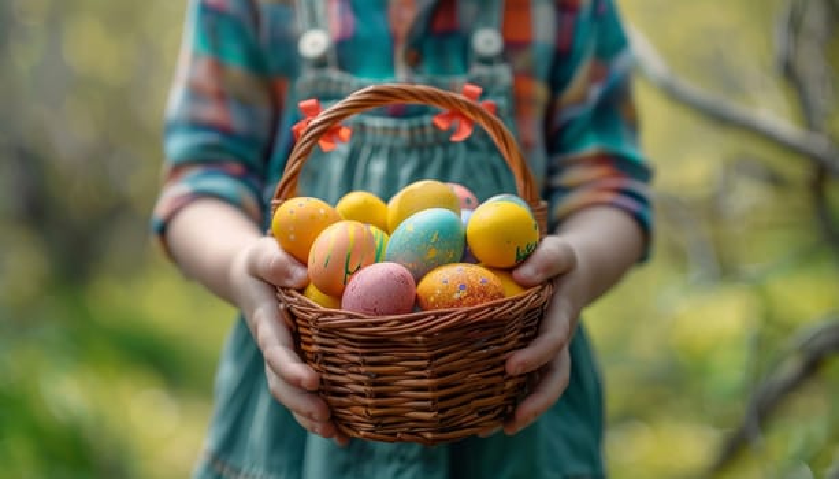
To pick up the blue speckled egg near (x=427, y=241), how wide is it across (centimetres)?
3.9 centimetres
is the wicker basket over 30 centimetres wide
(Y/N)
N
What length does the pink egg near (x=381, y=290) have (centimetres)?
5.0 centimetres
